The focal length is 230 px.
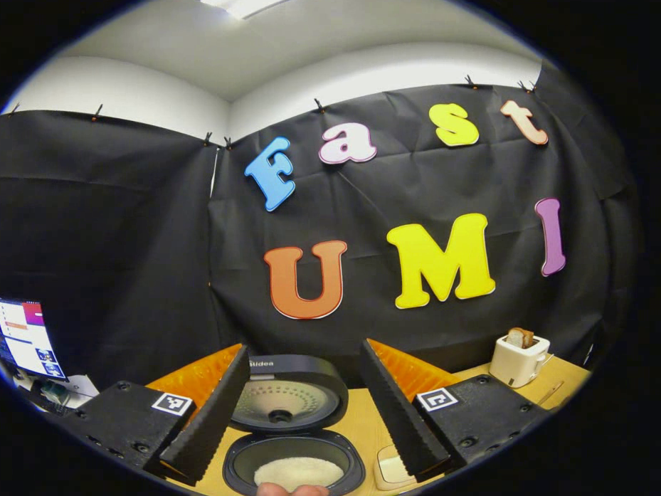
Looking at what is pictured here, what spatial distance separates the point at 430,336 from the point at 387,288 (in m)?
0.235

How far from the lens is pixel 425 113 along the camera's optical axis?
2.202 ft

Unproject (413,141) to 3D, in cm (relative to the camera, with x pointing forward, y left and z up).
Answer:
(69.6, -30.9, 42.9)

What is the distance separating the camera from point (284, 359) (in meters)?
0.234

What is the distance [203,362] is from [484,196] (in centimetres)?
80.3

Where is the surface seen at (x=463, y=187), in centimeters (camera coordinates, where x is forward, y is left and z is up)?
(62.1, -43.6, 21.9)

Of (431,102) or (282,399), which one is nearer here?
(282,399)

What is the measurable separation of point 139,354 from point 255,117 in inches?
71.83

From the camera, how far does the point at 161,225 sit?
0.702 m

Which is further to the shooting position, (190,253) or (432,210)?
(190,253)

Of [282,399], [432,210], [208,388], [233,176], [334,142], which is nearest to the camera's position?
[208,388]

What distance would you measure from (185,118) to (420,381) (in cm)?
195.5

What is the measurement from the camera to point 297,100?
1256mm

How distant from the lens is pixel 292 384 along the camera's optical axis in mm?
240

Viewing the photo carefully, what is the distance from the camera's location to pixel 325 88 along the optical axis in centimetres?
118.1

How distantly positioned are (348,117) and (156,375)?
1.409 meters

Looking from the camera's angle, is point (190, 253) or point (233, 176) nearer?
point (190, 253)

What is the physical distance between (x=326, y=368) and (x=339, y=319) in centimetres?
49.8

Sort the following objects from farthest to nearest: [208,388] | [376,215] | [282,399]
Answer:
1. [376,215]
2. [282,399]
3. [208,388]

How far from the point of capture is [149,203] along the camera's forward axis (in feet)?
2.155

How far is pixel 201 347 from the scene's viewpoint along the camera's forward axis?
0.734m

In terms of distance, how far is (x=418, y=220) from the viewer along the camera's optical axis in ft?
2.194

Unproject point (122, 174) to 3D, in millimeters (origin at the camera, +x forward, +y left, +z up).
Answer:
(539, 778, 324)
